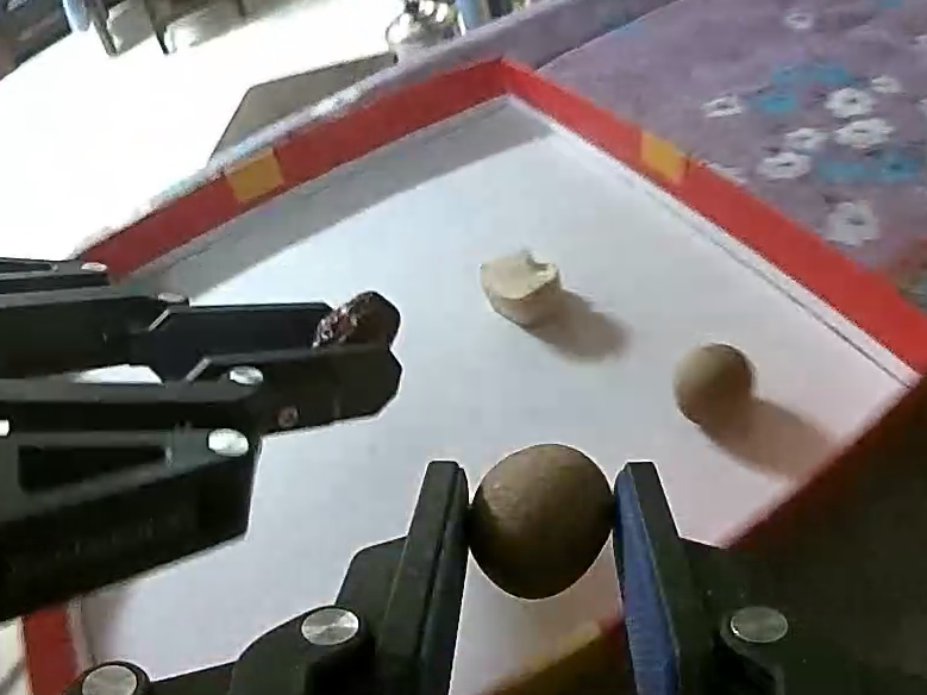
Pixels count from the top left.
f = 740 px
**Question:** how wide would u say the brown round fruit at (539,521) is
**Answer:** 2 cm.

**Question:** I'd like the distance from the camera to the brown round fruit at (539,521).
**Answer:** 11 cm.

